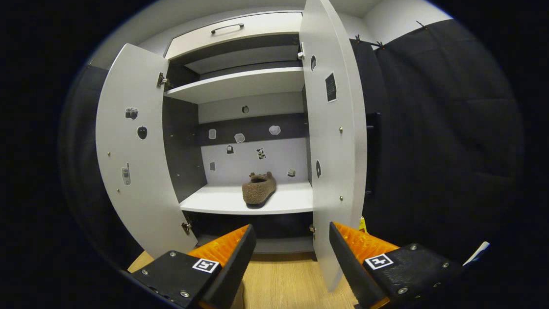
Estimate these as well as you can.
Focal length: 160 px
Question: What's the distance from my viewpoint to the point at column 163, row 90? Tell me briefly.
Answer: Around 38.7 centimeters.

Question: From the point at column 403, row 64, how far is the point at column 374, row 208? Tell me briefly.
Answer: Close to 114.7 centimeters.

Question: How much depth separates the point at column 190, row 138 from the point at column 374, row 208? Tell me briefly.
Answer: 23.7 centimeters more distance.

